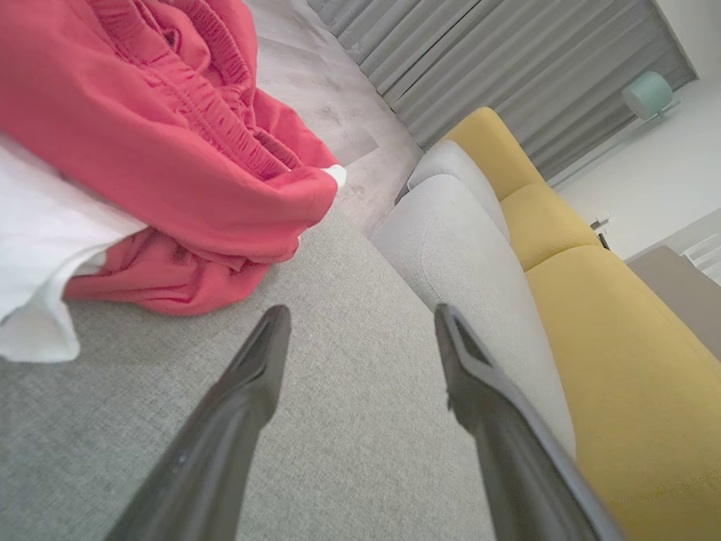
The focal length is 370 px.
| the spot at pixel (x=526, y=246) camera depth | 1.8 m |
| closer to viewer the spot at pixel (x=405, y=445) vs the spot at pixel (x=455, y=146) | the spot at pixel (x=405, y=445) |
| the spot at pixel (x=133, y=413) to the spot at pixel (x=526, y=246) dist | 1.9 m |
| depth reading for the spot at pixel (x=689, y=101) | 2.6 m |
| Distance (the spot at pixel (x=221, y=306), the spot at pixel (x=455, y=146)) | 2.4 m |
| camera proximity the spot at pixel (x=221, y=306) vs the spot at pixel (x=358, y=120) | the spot at pixel (x=221, y=306) |
